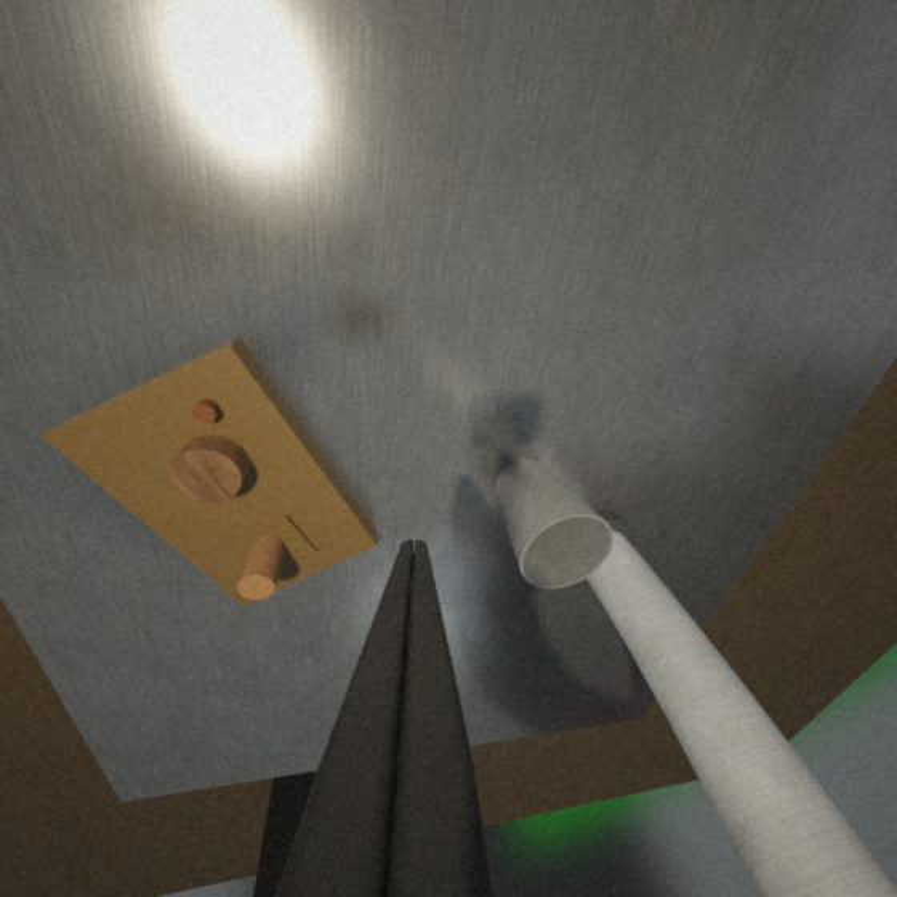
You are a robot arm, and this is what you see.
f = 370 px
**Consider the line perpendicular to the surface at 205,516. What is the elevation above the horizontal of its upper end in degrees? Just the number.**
90

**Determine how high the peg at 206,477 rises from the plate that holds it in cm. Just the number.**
2.3

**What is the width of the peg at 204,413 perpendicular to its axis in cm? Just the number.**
1.4

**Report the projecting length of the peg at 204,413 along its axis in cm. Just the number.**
1.0

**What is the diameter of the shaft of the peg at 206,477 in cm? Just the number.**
4.7

